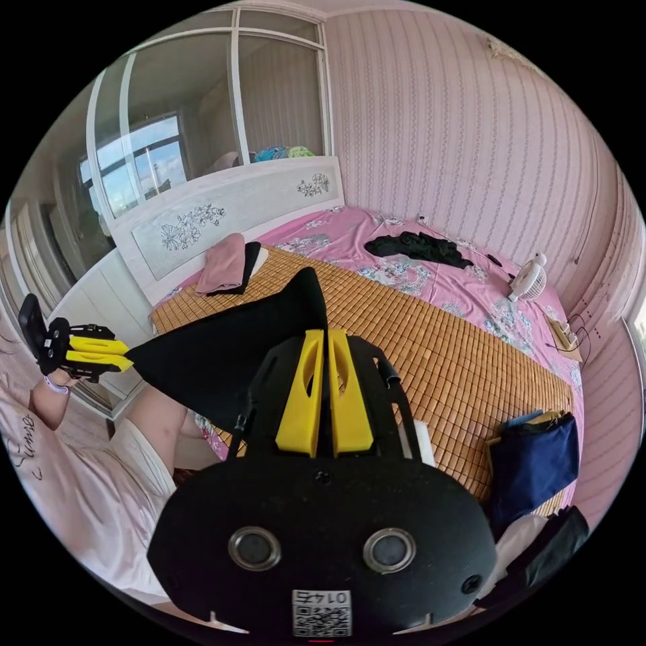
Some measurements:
Could you tell me how far apart the spot at pixel (389,252) and the spot at pixel (377,210) really are?
Options: 12.8 ft | 1.8 ft | 6.7 ft | 3.5 ft
Answer:
3.5 ft
Could you tell me how far apart the spot at pixel (396,230) and the spot at pixel (420,186) really are?
Options: 1.0 ft | 0.2 ft | 0.5 ft | 2.0 ft
Answer:
2.0 ft
Could you tell me how far apart the spot at pixel (468,233) and the spot at pixel (286,221) really are?
Options: 5.7 ft | 10.0 ft
Answer:
5.7 ft
How far away from the viewer does the spot at pixel (389,252) sit?
Options: 2.1 ft | 3.8 ft
Answer:
3.8 ft
Nearer to camera: the spot at pixel (396,230), or the spot at pixel (377,210)?
Options: the spot at pixel (396,230) | the spot at pixel (377,210)
Answer:
the spot at pixel (396,230)
Determine whether the spot at pixel (420,186) is located at a distance greater than 3 ft from the camera.
Options: No | Yes
Answer:
Yes
Check the photo: how much farther is the spot at pixel (468,233) than the spot at pixel (226,263)?
Options: 1.2 ft | 2.7 ft
Answer:
1.2 ft
